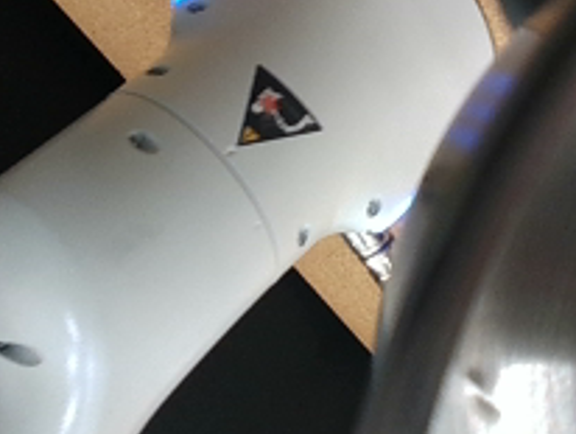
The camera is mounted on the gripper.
Would you say the point at x=227, y=147 or the point at x=163, y=46 is farther from the camera?
point at x=163, y=46
Quick one: depth of the point at x=367, y=278? In centimetres, please. Just the number.
62.6
Who's farther from the camera here, the point at x=303, y=267 or the point at x=74, y=429?
point at x=303, y=267
How much more distant than the point at x=250, y=225 is the point at x=188, y=410? In centimetres, please. Just the number.
33.4
